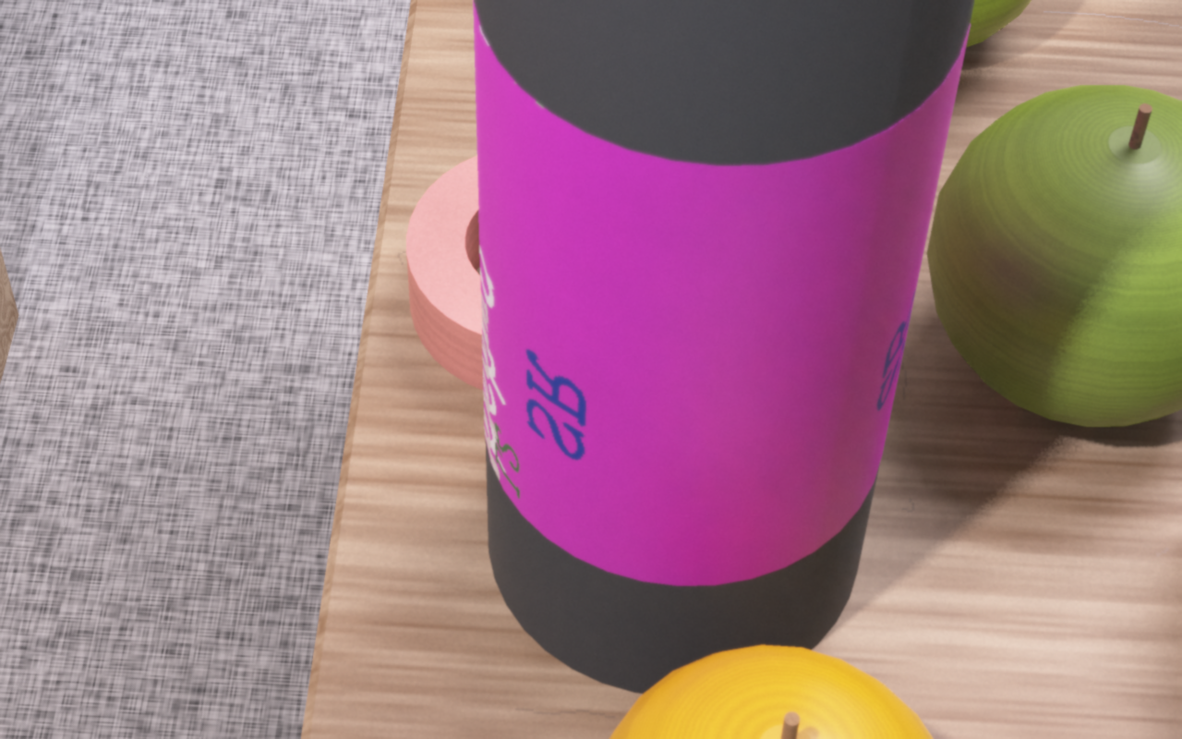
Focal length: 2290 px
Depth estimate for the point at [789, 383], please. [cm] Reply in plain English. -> The distance from the camera to the point at [789, 383] is 37.1 cm.
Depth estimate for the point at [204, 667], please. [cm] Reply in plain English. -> The distance from the camera to the point at [204, 667] is 120.3 cm.
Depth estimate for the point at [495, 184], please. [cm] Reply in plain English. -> The distance from the camera to the point at [495, 184] is 36.2 cm.
